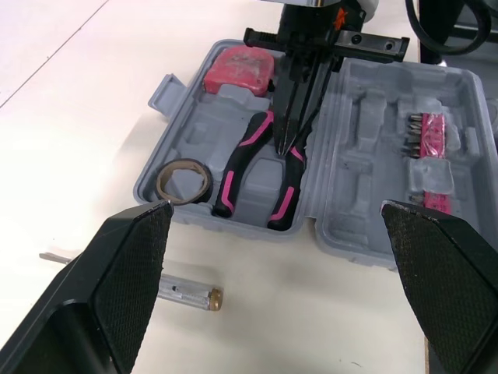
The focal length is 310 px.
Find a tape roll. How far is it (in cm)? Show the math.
Location: (182, 164)
Edge pixels: (156, 185), (211, 177)
Size in pixels = √((211 − 156)² + (185 − 177)²) = 56 px
Real size ≈ 4.0 cm
Depth = focal length × real size / size in pixels = 310 × 4.0 / 56 = 22.1 cm
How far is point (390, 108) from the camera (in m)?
0.258
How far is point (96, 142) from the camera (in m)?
0.258
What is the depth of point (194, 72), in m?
0.307
